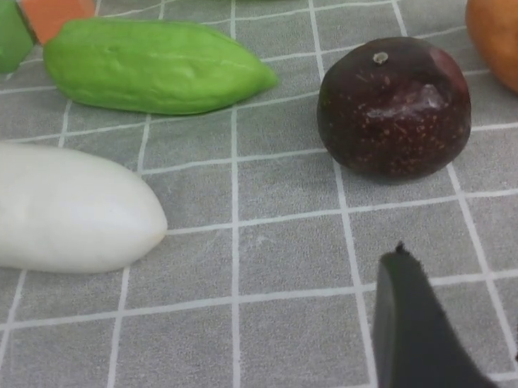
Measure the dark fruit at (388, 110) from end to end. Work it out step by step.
Real size ~ 6.2 cm
Opposite edges: (317, 110), (470, 110)
Size in the image = 470 - 317 = 153 px
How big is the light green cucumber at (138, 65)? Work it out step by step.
Real size ~ 12.5 cm
Opposite edges: (44, 60), (275, 73)
Size in the image = sqrt((275 - 44)**2 + (73 - 60)**2) = 231 px
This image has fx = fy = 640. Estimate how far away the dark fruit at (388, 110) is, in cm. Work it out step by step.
Depth = focal length * real size / size in the image = 640 * 6.2 / 153 = 25.9 cm
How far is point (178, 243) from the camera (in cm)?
28.3
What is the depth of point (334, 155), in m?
0.281
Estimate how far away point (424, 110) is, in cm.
25.3
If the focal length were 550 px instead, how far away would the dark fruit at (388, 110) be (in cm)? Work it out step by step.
Depth = focal length * real size / size in the image = 550 * 6.2 / 153 = 22.3 cm
